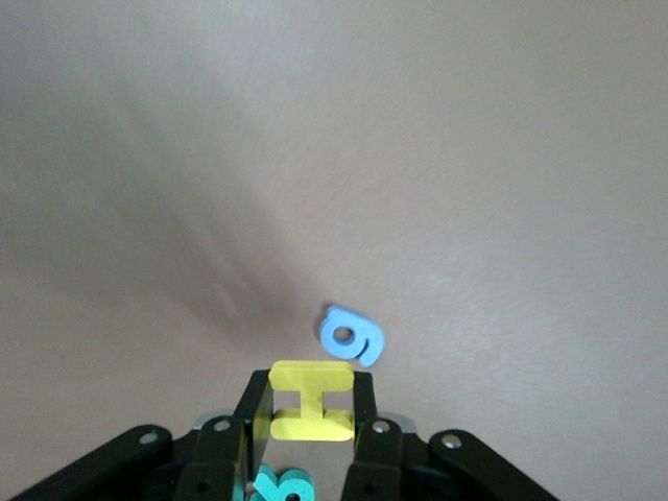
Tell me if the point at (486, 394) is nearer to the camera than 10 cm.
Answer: no
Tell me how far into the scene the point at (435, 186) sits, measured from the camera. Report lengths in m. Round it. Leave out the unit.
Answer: 0.21
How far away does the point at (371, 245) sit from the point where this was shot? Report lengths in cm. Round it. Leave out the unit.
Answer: 21
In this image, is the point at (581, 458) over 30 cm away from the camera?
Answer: no
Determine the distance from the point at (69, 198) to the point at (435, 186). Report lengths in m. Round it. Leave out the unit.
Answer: 0.18
